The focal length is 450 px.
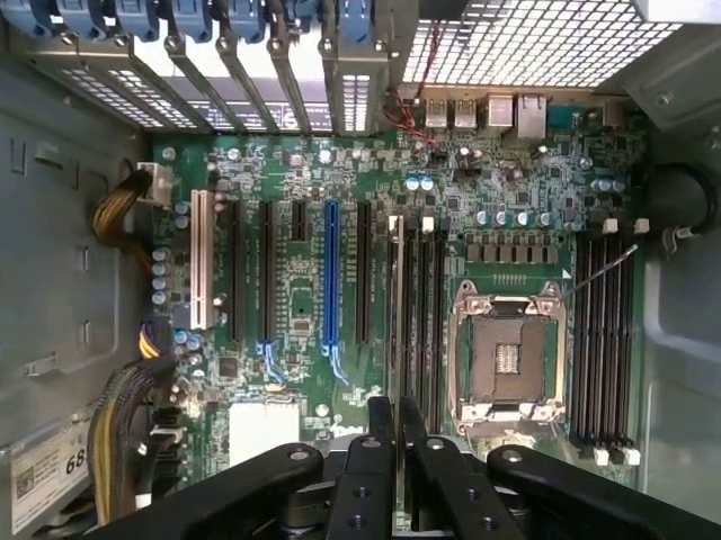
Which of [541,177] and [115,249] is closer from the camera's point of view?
[115,249]

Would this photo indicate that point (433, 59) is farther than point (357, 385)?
No

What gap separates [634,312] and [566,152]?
0.115m

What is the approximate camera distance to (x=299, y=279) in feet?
0.942

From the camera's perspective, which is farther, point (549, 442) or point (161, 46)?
point (549, 442)

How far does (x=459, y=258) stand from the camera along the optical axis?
0.288 metres

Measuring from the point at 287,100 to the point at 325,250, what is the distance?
0.091 meters

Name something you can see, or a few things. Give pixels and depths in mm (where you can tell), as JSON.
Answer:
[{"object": "ram", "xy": [395, 315]}, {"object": "socket", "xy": [503, 360], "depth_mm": 290}]

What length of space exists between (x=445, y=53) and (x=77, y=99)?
0.180 meters

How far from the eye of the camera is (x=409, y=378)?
288 mm

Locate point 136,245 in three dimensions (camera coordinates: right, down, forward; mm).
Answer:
(-137, -18, 270)

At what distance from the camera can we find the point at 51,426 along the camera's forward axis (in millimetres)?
202

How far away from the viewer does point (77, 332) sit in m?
0.220

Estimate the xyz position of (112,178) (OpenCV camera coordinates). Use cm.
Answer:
(-14.0, -5.5, 25.0)

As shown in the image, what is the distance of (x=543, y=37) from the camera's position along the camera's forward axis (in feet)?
0.626

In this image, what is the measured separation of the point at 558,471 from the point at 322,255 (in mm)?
211

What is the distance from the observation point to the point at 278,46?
0.570ft

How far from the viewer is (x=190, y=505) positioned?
80 millimetres
